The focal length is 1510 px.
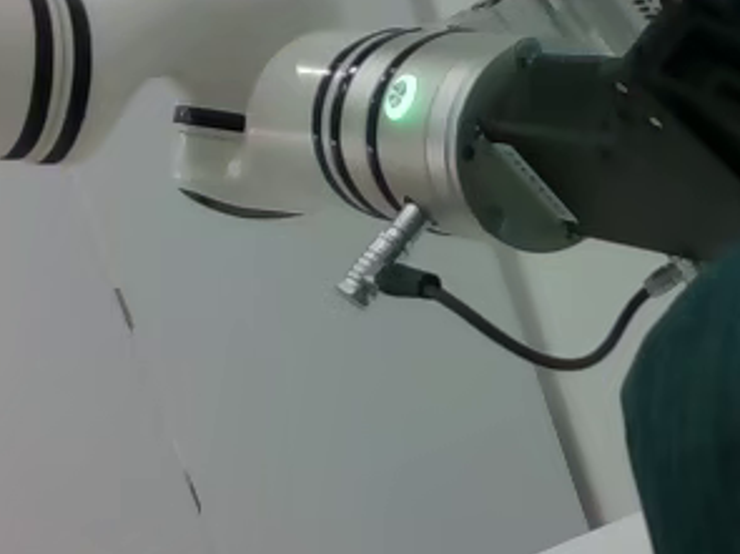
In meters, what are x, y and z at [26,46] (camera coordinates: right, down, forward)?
(-0.106, -0.072, 0.496)

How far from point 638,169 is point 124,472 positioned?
1043 millimetres

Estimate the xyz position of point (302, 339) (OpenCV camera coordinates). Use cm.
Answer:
(-6.0, 5.6, 135.9)

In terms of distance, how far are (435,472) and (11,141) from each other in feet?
3.00

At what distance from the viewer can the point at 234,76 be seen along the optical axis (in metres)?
0.52

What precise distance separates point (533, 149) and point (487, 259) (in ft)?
3.34

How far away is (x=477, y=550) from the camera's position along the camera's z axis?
1.38 metres

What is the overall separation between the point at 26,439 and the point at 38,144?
84.7cm

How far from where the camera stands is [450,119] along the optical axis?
393mm

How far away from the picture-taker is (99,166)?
1.33 meters

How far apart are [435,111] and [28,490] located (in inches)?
38.85

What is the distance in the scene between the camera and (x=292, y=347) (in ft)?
4.45

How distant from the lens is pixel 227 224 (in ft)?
4.42

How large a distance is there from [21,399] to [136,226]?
17.4 centimetres

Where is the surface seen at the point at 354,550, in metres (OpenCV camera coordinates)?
(-0.014, 0.245, 1.362)

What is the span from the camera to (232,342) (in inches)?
53.10

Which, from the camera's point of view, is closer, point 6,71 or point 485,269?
point 6,71

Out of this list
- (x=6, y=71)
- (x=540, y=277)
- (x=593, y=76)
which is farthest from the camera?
(x=540, y=277)

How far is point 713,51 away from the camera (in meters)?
0.32

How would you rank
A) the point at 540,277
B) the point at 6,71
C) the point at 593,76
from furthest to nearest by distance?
the point at 540,277 → the point at 6,71 → the point at 593,76

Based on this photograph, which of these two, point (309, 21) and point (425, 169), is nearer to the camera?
point (425, 169)

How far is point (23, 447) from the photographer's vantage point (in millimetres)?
1315

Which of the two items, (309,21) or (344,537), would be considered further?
(344,537)
